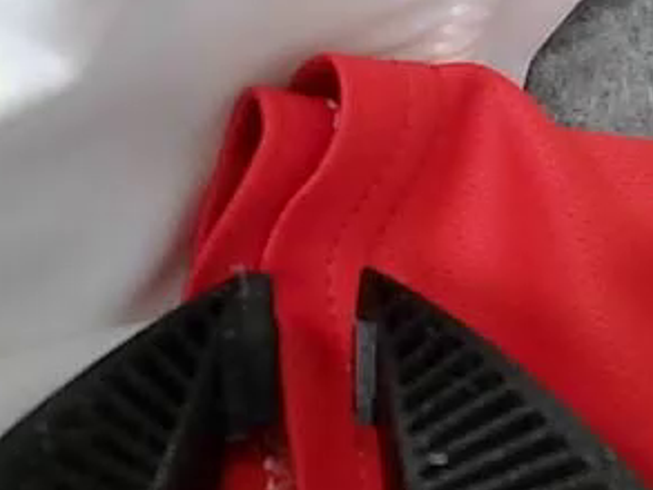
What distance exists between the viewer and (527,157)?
5.31 inches

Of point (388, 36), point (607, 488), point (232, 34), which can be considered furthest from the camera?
point (388, 36)

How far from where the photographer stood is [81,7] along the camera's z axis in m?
0.074

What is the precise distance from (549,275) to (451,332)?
0.083 feet

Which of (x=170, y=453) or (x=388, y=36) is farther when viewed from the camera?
(x=388, y=36)

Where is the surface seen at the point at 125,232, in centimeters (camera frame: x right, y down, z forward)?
(-2.4, -0.1, 12.3)

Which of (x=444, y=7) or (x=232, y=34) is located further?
(x=444, y=7)

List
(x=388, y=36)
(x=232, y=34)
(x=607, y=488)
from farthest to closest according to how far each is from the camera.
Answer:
(x=388, y=36), (x=232, y=34), (x=607, y=488)

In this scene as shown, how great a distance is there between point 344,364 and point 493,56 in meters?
0.056

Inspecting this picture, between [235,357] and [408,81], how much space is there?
0.135 feet

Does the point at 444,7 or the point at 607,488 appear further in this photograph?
the point at 444,7

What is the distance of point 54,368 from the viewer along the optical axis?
12.5 centimetres

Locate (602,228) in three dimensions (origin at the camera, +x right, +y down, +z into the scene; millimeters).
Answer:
(37, -2, 135)

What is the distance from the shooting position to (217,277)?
5.06 inches

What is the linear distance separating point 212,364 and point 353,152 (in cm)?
3.2

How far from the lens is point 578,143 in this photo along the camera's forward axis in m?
0.139

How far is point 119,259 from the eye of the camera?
4.93 inches

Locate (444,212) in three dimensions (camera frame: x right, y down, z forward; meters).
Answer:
(0.016, -0.004, 0.135)

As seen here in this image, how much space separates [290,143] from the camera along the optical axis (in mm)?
124

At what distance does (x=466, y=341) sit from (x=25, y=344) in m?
0.053

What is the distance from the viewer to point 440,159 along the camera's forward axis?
13.5 centimetres

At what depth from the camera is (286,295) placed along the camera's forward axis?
127mm
